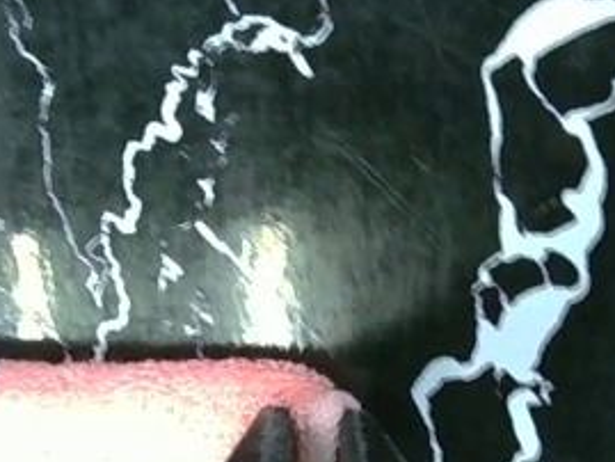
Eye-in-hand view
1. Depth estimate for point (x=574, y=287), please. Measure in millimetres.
134 mm
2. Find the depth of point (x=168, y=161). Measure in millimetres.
152 mm
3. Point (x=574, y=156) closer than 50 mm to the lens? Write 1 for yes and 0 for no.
0
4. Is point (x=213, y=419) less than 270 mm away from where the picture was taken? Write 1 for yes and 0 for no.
1
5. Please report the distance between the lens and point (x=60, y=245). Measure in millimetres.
162 mm
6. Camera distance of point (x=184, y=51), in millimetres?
148 mm
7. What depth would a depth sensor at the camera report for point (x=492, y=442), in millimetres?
142 mm
